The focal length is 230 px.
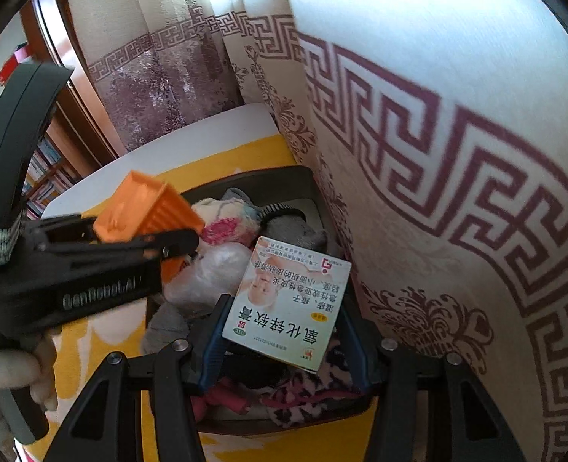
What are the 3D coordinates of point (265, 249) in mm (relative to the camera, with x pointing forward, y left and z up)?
(104, 8, -8)

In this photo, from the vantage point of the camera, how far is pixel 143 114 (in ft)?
1.491

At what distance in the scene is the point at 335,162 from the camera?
0.125 m

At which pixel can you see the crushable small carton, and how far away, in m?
(288,302), 0.094 m

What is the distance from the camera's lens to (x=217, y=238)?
0.176 meters

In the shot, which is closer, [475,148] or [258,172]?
[475,148]

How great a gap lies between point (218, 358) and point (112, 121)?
0.606 meters

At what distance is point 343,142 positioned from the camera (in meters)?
0.101

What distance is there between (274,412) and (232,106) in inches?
22.79

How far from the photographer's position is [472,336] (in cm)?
8.0

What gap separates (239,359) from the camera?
5.79 inches

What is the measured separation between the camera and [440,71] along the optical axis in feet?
0.114

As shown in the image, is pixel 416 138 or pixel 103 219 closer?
pixel 416 138

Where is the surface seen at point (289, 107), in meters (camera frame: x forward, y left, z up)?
(0.233, -0.006, 0.137)

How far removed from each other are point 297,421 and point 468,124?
17.6cm

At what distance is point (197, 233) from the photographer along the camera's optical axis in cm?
15.6

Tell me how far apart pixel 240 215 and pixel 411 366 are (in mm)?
159

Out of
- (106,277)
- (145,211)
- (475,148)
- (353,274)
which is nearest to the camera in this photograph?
(475,148)
